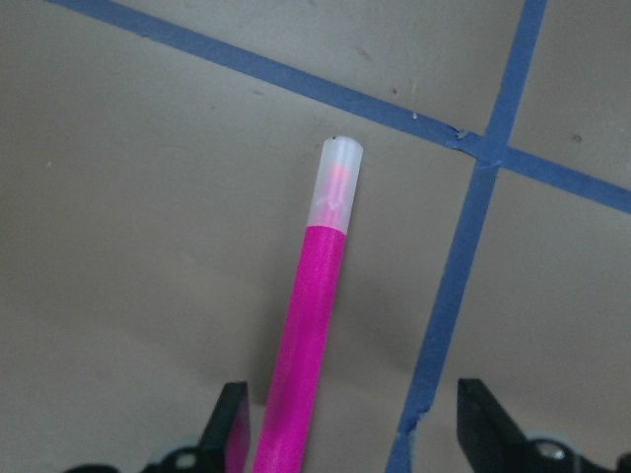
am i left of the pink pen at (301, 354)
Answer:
No.
